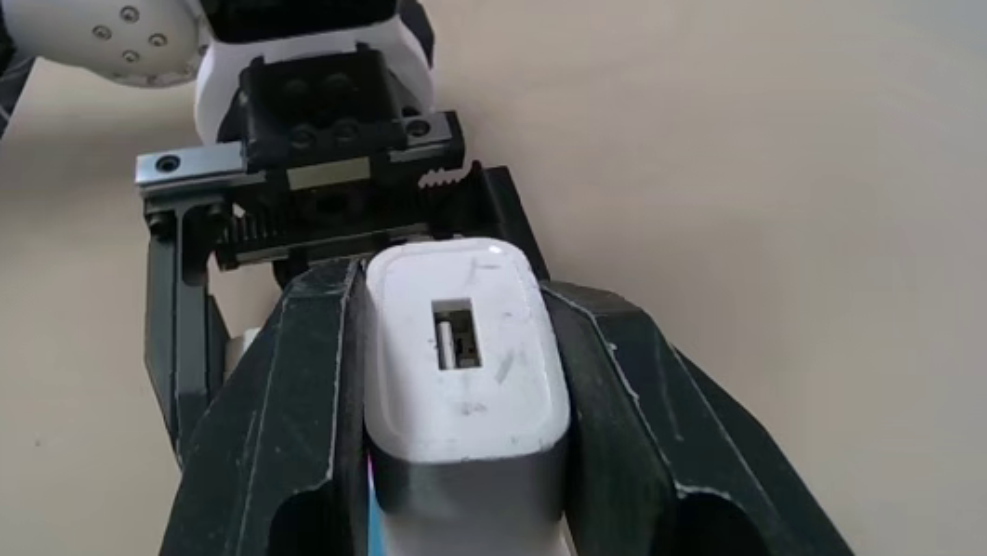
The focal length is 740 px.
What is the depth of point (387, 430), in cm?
7.6
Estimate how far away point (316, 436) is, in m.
0.06
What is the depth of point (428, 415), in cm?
7.6
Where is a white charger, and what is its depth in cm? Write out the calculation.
Location: (465, 385)
Edges: (373, 445), (564, 440)
Apparent size = √((564 − 373)² + (445 − 440)²) = 191 px
True size ≈ 1.9 cm
Distance = focal length × true size / apparent size = 740 × 1.9 / 191 = 7.4 cm
